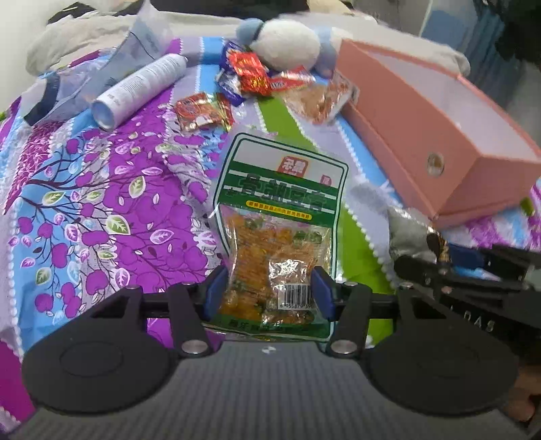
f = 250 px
Query: I'm wondering how far the point at (155, 196) is from the grey plastic pouch at (142, 44). Use cm. No need to be exact. Write numbers in words.
Result: Thirty centimetres.
Query: I'm wondering how far the point at (56, 182) is from the purple floral bedspread at (101, 203). Use cm. No need to be exact. Write numbers in words.
Result: Eight centimetres.
Query: I'm wondering how far the white spray can at (140, 90) is from the white-and-blue plush toy at (287, 46). Use cm. No need to be exact. Write numbers in words.
Result: Twenty-eight centimetres.
Query: I'm wondering how far the green-and-white snack bag at (281, 217) is from the point at (358, 271). Use cm. No need to be exact. Write numbers in words.
Result: Ten centimetres.
